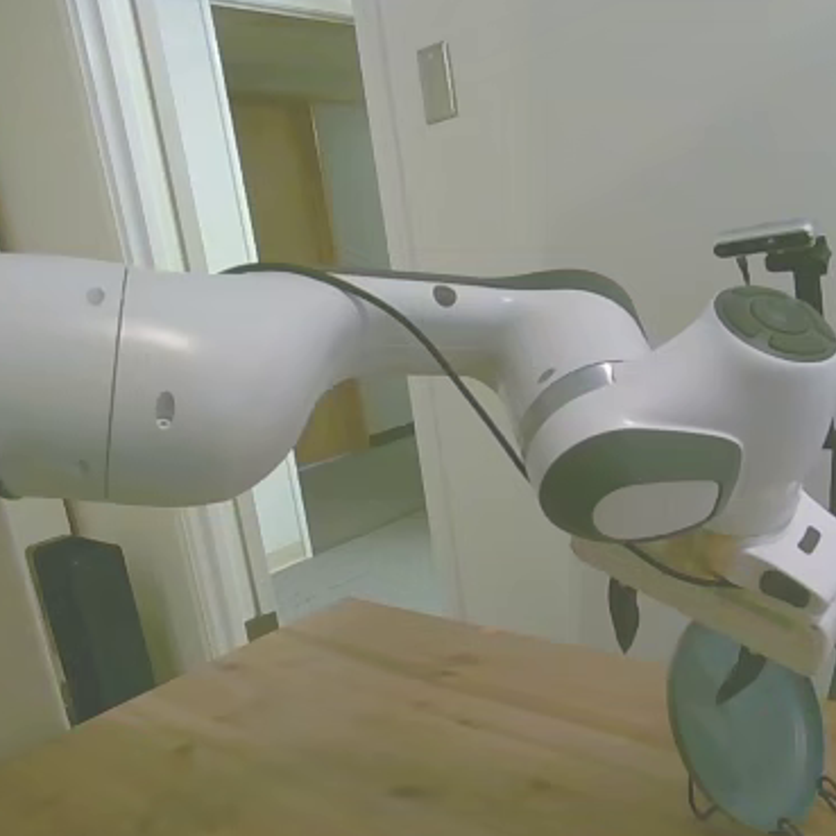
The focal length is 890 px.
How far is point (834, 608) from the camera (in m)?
0.558
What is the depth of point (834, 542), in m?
0.554
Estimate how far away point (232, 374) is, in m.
0.377
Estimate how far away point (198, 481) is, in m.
0.391
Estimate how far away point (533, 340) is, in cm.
51.4
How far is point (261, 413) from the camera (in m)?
0.389
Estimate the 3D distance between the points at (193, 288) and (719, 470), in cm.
27.2
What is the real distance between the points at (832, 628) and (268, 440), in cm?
36.7
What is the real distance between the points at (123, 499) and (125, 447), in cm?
3.7
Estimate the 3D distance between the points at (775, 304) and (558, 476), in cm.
14.7
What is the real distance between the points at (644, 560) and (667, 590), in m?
0.028
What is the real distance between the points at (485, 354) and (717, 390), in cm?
14.8
